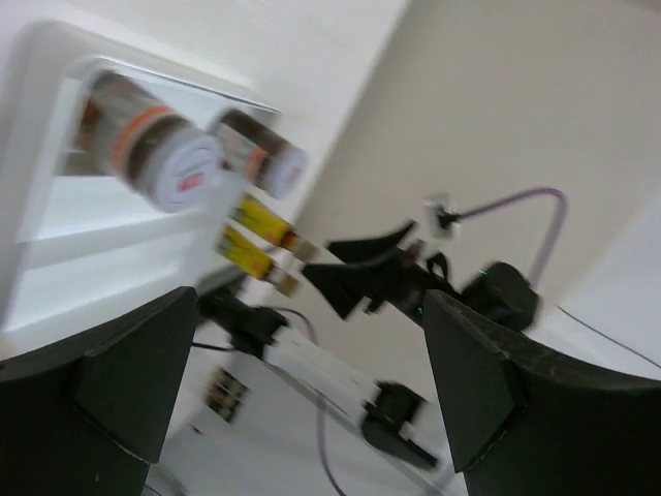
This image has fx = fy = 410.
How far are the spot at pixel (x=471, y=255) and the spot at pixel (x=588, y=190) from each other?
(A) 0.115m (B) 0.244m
B

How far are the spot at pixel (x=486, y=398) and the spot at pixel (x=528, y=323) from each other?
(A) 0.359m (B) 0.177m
A

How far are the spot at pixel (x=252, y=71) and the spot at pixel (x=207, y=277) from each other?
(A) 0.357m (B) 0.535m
A

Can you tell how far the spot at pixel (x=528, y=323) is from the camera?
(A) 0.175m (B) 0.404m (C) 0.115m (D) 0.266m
B

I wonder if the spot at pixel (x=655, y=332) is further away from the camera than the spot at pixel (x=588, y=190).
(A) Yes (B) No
A

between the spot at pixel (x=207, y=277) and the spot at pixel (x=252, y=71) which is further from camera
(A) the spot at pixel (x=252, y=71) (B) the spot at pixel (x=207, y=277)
B

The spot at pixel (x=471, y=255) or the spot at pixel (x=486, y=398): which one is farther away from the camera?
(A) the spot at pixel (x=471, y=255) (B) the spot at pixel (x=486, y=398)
A

